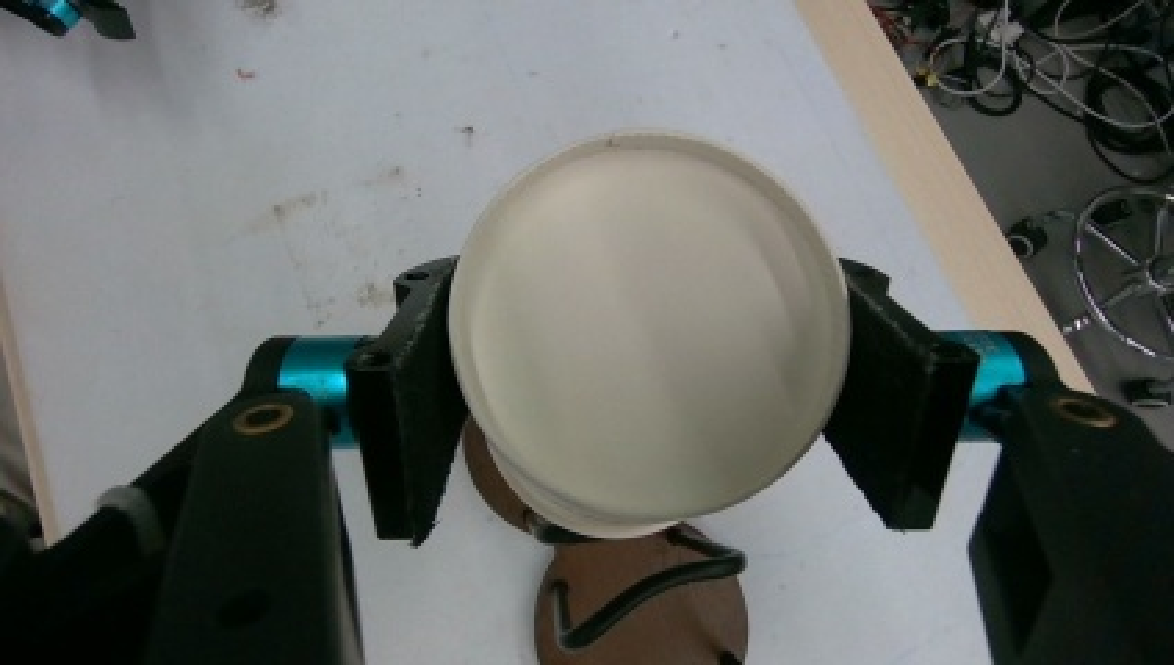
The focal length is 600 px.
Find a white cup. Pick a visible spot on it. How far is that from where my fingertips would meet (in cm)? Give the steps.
Where the fingertips would meet: at (633, 367), depth ≈ 11.2 cm
White cup: at (649, 297), depth ≈ 9.5 cm
Ahead = object depth - fingertip depth = 9.5 - 11.2 = -1.7 cm
Right of the fingertips ≈ 0.1 cm
Down from the fingertips ≈ -1.2 cm
Total distance = sqrt(ahead^2 + right^2 + down^2) = sqrt((-1.7)^2 + 0.1^2 + (-1.2)^2) = 2.1 cm
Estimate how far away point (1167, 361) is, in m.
1.116
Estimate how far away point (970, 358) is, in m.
0.075
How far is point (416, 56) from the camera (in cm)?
37.4
